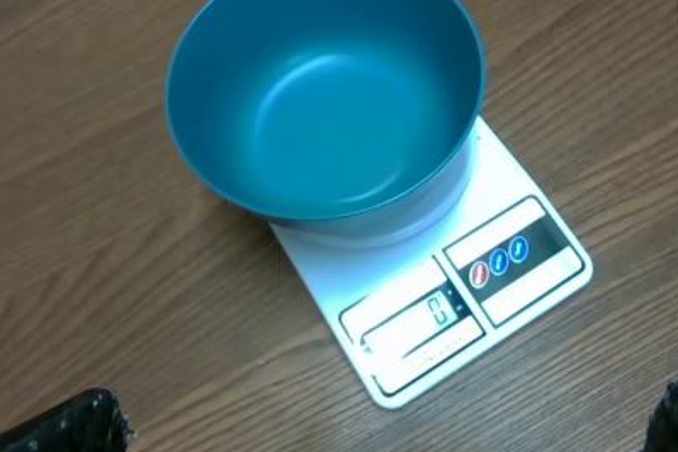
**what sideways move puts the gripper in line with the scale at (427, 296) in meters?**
Right by 0.020 m.

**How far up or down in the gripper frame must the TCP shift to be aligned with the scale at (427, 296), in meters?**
Down by 0.107 m.

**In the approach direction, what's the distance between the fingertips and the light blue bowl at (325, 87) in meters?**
0.288 m.

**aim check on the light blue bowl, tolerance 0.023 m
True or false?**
False.

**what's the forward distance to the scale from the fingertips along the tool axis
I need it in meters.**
0.203 m.

